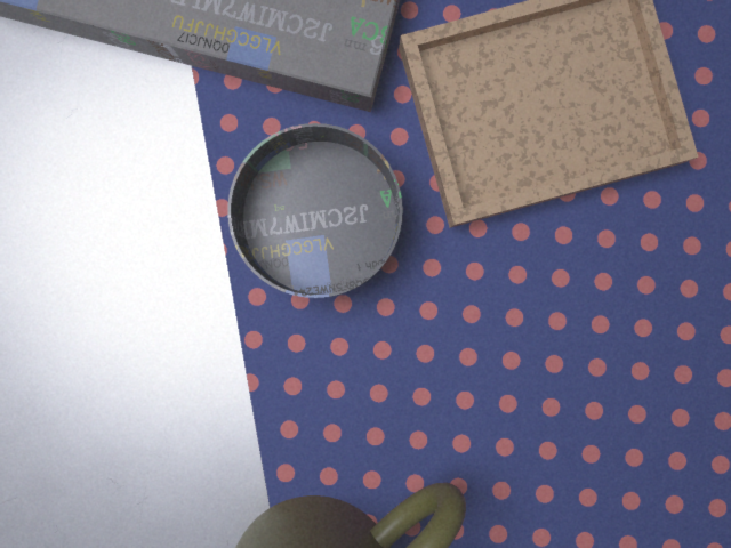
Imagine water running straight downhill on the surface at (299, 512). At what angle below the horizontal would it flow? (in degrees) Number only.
88

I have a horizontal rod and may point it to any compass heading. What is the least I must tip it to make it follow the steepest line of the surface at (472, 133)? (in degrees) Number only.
0

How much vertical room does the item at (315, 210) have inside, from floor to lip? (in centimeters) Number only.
2

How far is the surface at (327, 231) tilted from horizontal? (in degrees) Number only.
0

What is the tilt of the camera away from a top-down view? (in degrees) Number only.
1

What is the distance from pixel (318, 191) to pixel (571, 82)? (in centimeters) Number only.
12

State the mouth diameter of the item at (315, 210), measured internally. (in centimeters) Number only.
6

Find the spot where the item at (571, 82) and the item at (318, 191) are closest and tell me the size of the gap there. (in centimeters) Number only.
2

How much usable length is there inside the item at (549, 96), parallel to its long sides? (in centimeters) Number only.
9

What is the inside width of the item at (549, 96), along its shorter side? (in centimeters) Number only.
7

